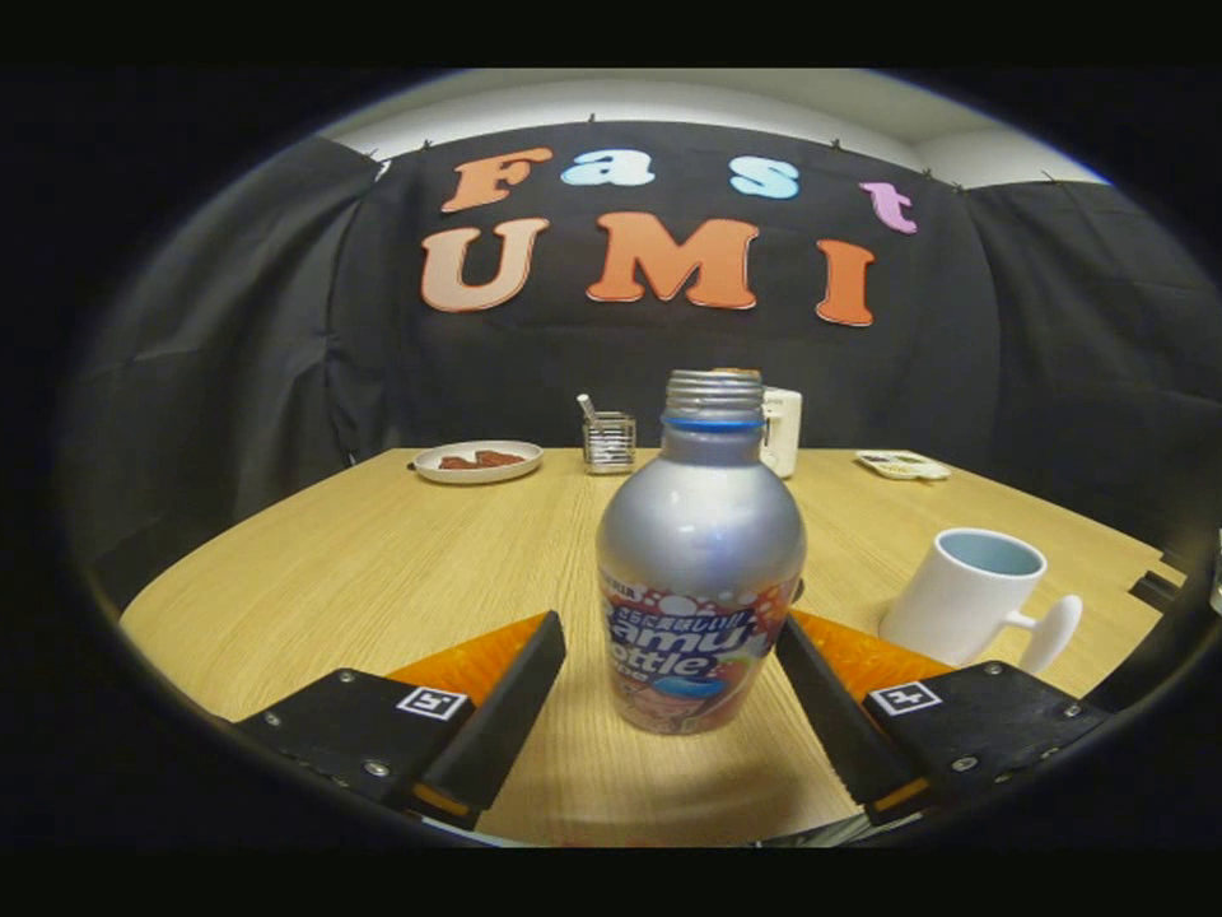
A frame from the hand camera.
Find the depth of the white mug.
Approximately 13.5 cm
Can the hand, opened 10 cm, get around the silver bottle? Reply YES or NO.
YES
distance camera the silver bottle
Approximately 9.8 cm
